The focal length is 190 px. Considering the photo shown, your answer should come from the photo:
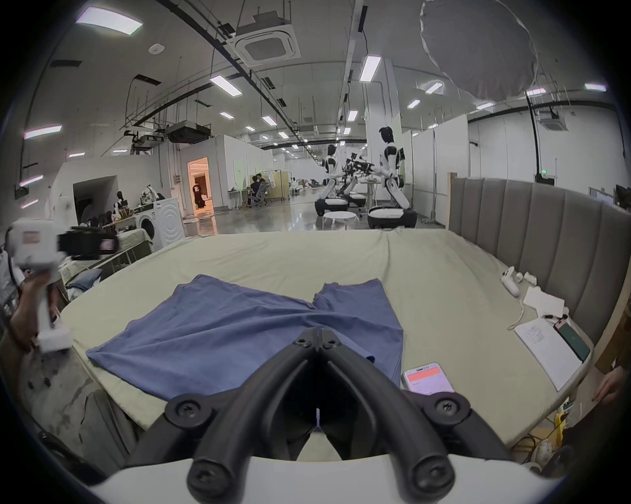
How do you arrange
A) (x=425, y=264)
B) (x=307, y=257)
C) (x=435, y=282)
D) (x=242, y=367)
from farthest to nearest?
(x=307, y=257), (x=425, y=264), (x=435, y=282), (x=242, y=367)

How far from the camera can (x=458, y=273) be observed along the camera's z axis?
0.52 m

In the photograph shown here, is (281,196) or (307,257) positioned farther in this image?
(281,196)

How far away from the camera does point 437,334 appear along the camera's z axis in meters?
0.31

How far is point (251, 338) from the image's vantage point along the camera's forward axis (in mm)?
328

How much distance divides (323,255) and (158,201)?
2746mm

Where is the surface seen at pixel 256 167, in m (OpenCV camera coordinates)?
(-2.594, -3.688, 7.500)

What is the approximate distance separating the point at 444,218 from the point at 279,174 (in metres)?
6.60

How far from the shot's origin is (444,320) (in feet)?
1.13

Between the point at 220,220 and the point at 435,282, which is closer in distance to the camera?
the point at 435,282

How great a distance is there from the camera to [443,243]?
31.68 inches

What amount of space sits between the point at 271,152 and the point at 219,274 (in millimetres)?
8310

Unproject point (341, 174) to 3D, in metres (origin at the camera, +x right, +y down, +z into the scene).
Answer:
(0.540, -1.618, 3.689)

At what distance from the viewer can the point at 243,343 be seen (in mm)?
317

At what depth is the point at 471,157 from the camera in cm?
172.4

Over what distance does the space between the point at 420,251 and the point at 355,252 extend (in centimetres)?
29.1

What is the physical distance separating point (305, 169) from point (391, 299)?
8109 mm

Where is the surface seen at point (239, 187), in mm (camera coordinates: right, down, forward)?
(-3205, -2708, 7257)

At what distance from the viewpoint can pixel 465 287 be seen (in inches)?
17.44

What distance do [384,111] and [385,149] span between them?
14.065 feet

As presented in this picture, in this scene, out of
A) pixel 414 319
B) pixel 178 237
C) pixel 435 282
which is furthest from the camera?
pixel 178 237

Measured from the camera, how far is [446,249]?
726 mm

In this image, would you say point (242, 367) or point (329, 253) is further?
point (329, 253)
